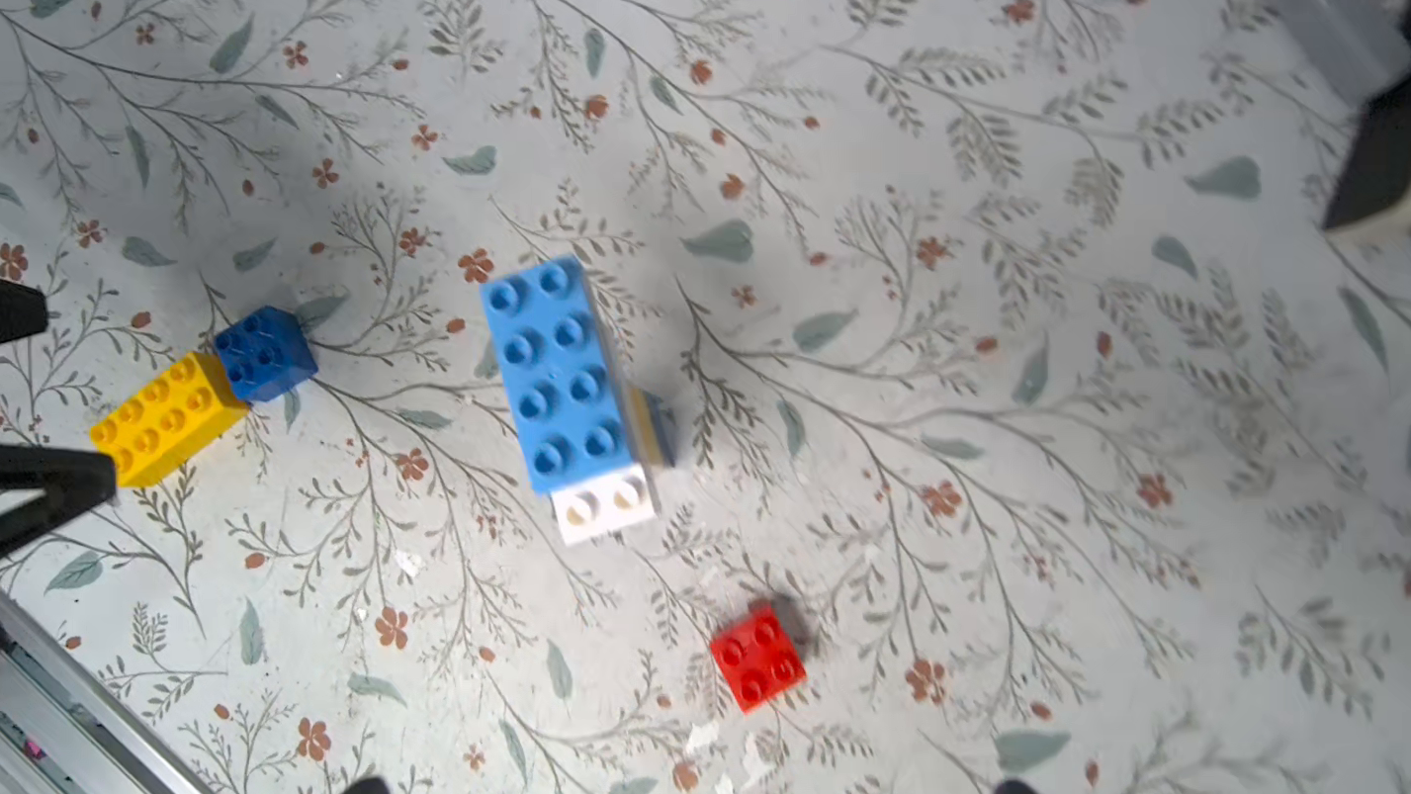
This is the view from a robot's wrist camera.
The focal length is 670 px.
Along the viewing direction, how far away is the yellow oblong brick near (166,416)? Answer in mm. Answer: 315
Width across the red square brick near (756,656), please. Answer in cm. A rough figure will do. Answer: 3
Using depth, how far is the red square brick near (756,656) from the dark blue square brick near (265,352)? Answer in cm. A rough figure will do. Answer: 26
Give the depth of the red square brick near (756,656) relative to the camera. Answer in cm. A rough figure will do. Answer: 29
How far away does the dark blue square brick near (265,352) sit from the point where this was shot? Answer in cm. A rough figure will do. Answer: 31
